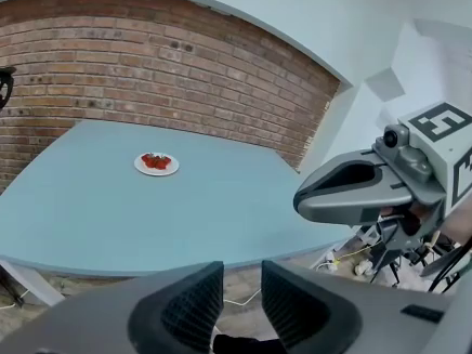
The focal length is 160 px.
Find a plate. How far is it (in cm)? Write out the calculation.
Location: (171, 169)
Edge pixels: (134, 164), (178, 164)
Apparent size = 178 − 134 = 44 px
Physical size ≈ 14.5 cm
Distance from the camera = focal length × physical size / apparent size = 160 × 14.5 / 44 = 52.7 cm
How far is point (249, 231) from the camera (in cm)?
41.4
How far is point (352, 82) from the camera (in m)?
0.871
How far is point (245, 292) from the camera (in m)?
0.955
